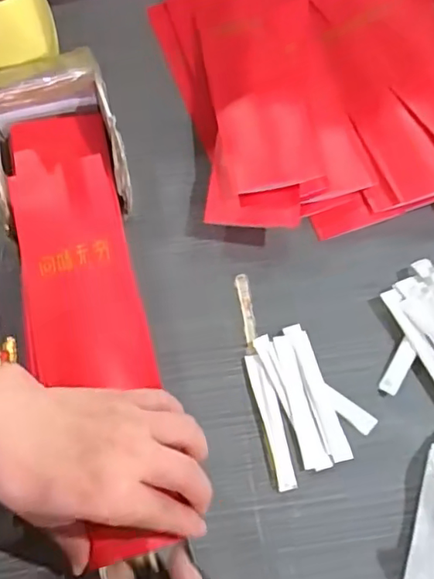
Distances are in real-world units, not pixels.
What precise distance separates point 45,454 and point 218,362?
6.31 inches

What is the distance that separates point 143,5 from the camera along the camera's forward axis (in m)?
0.55

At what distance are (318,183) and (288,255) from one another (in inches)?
2.49

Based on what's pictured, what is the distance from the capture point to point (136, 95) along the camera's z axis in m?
0.53

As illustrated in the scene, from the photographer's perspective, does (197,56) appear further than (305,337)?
Yes

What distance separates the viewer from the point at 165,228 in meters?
0.45

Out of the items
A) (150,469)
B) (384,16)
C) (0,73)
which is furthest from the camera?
(384,16)

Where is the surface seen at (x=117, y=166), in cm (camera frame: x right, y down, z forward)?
(-8.0, -10.0, 42.5)

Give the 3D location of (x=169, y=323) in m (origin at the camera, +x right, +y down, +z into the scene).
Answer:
(-0.037, 0.024, 0.421)

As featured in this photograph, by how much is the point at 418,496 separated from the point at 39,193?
0.35 metres

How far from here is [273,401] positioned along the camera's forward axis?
0.40 metres

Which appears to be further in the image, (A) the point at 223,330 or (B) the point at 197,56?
(B) the point at 197,56

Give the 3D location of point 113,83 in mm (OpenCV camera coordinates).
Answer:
(-108, -215, 540)

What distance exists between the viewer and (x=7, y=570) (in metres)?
0.35

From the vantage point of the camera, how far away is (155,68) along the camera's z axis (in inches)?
21.05

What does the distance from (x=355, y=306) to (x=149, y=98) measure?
28.1cm

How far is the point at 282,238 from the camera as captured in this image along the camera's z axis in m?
0.45

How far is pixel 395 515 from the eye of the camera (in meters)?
0.38

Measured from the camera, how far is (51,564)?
357 mm

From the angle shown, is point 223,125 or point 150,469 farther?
point 223,125

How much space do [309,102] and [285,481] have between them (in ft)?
1.03

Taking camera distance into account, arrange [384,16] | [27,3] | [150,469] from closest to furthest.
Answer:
[150,469]
[27,3]
[384,16]

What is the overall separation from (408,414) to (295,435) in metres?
0.08
